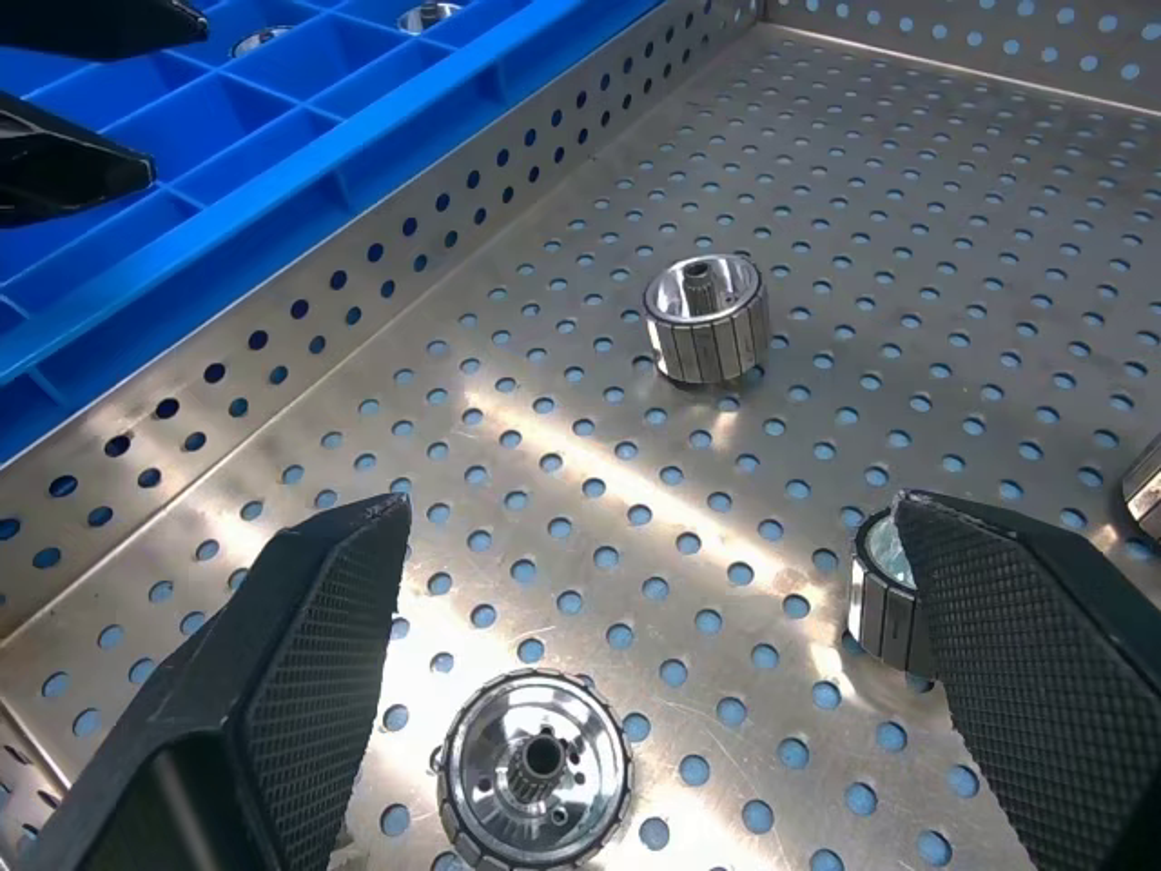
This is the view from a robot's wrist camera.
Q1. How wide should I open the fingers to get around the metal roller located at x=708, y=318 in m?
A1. About 0.04m.

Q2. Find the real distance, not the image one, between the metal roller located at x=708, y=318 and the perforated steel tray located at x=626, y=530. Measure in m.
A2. About 0.07m.

